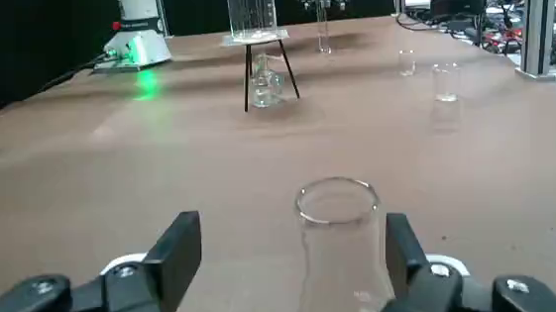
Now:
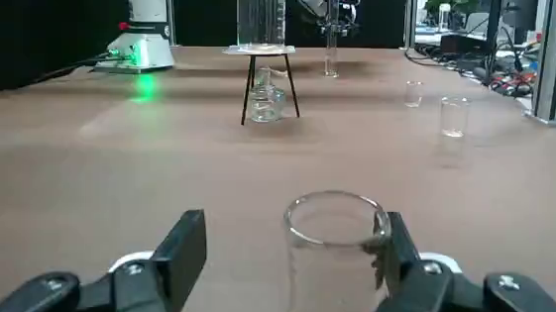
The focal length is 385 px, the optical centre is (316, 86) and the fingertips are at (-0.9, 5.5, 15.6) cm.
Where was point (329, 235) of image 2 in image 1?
[333, 215]
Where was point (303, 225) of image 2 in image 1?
[311, 209]
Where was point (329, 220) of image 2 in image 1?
[330, 204]
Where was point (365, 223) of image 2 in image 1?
[362, 202]
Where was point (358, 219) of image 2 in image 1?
[356, 199]
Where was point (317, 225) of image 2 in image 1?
[323, 207]
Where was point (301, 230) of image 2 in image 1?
[310, 214]
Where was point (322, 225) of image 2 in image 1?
[327, 207]
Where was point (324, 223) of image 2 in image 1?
[328, 205]
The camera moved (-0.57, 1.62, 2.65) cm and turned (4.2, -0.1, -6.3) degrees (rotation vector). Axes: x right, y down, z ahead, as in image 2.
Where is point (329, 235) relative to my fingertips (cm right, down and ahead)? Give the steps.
Match in image 1: (333, 215)
Lens distortion: small
With the camera's turn undone = (333, 215) rotated by (-4.2, 0.1, 6.3) degrees = (318, 248)
Parallax in y = 248 - 235 = 13 px
Pixels from centre = 248 - 86 = 162 px
Depth = (focal length * move down - pixels from centre * move ahead) / parallax = (385 * 1.62 - 162 * 2.65) / 13 = (623.7 - 429.3) / 13 = 194.4 / 13 = 15.0 cm
Right of the camera = (x - centre x) * depth / focal length = (329 - 316) * 15.0 / 385 = 0.5 cm
Down from the camera = (y - centre y) * depth / focal length = (235 - 86) * 15.0 / 385 = 5.8 cm
From the fingertips = (right, down, depth) - fingertips = (0.5, 5.8, 15.0) - (-0.9, 5.5, 15.6) = (1.4, 0.3, -0.6) cm
Between the fingers? yes
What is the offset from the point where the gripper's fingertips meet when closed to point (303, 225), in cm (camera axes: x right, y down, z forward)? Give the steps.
Match in image 1: (311, 209)
Lens distortion: small
With the camera's turn undone = (311, 209) rotated by (-4.2, 0.1, 6.3) degrees = (296, 240)
Parallax in y = 240 - 225 = 15 px
Pixels from centre = 240 - 86 = 154 px
Depth = (focal length * move down - pixels from centre * move ahead) / parallax = (385 * 1.62 - 154 * 2.65) / 15 = (623.7 - 408.1) / 15 = 215.6 / 15 = 14.4 cm
Right of the camera = (x - centre x) * depth / focal length = (303 - 316) * 14.4 / 385 = -0.5 cm
Down from the camera = (y - centre y) * depth / focal length = (225 - 86) * 14.4 / 385 = 5.2 cm
From the fingertips = (right, down, depth) - fingertips = (-0.5, 5.2, 14.4) - (-0.9, 5.5, 15.6) = (0.4, -0.3, -1.2) cm
Between the fingers? yes
